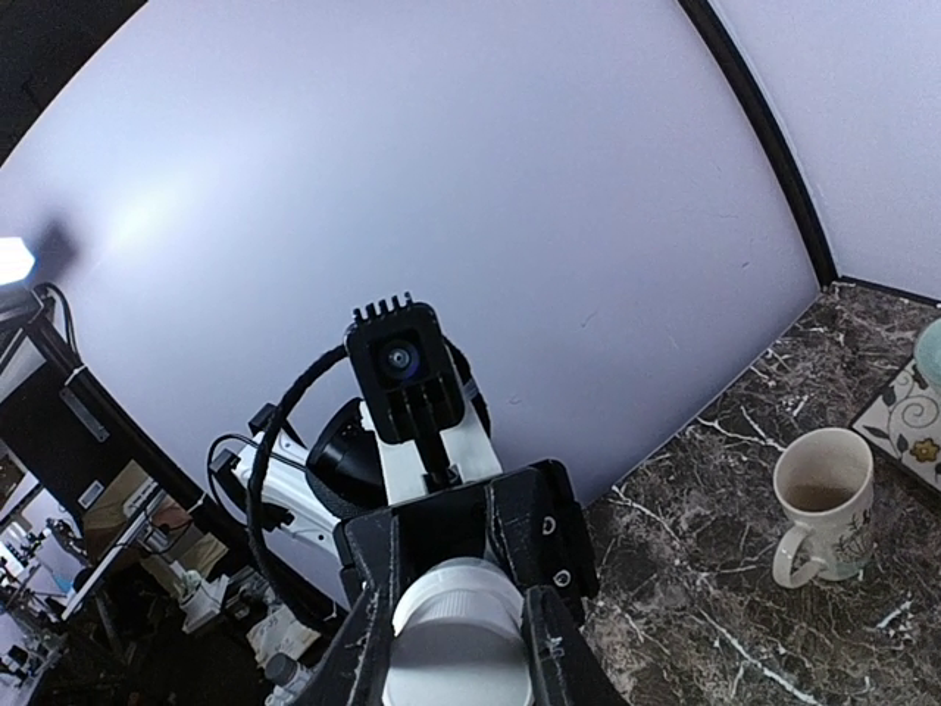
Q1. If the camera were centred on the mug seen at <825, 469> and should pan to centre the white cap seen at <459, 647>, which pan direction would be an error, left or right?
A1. Right.

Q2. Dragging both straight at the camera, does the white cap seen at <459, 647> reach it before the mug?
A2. Yes.

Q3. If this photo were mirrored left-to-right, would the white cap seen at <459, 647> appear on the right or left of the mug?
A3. Right.

